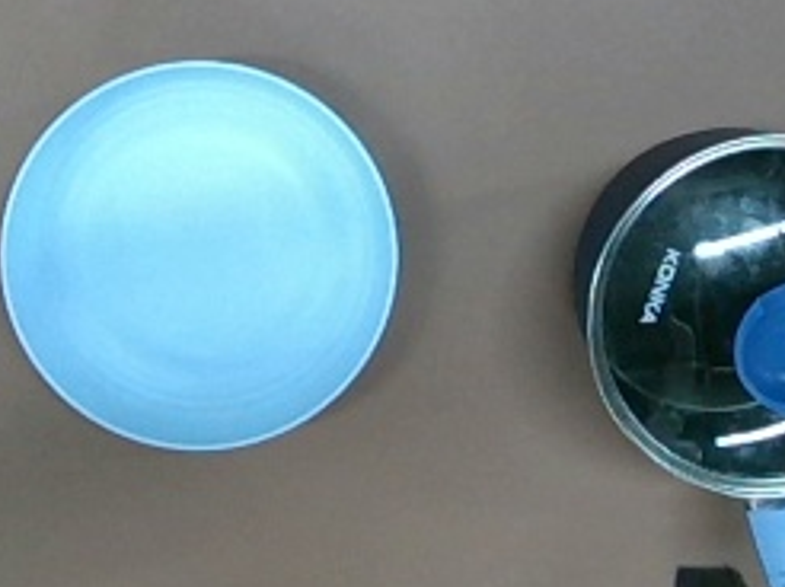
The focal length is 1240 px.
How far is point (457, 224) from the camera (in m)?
0.649
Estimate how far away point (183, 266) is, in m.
0.644
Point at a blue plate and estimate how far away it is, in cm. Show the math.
Position in the image: (199, 221)
Endpoints: (1, 255), (397, 255)
Size in the image = 397 - 1 = 396 px
Actual size ≈ 20.0 cm
Distance from the camera = focal length * actual size / size in the image = 1240 * 20.0 / 396 = 62.6 cm
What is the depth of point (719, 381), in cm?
59.7
